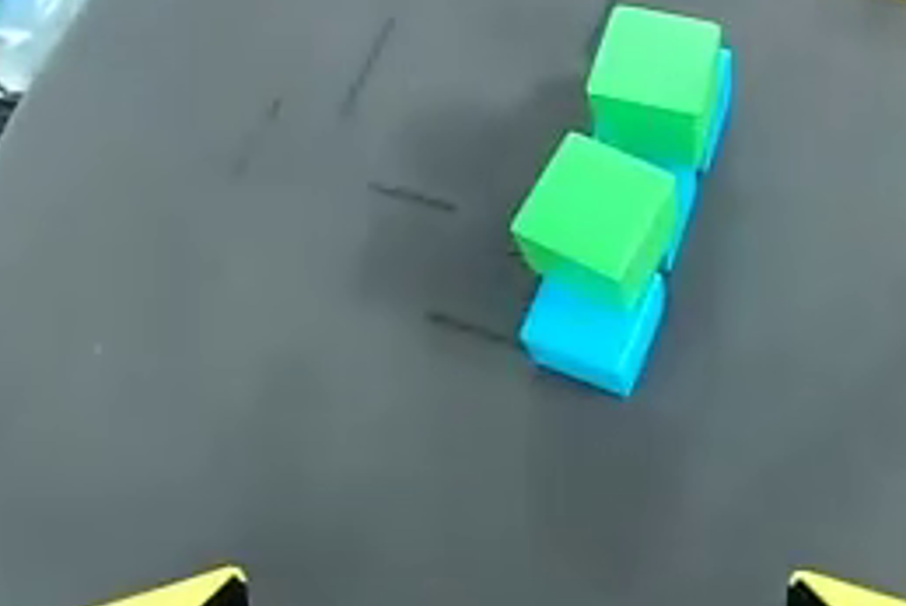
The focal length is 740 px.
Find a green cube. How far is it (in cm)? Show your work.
Position in the image: (592, 225)
Opposite edges: (532, 192), (661, 246)
Size in the image = sqrt((661 - 532)^2 + (246 - 192)^2) = 140 px
Real size ≈ 3.3 cm
Distance = focal length * real size / size in the image = 740 * 3.3 / 140 = 17.4 cm
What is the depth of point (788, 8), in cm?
24.2
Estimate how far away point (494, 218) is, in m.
0.242
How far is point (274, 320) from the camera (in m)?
0.250
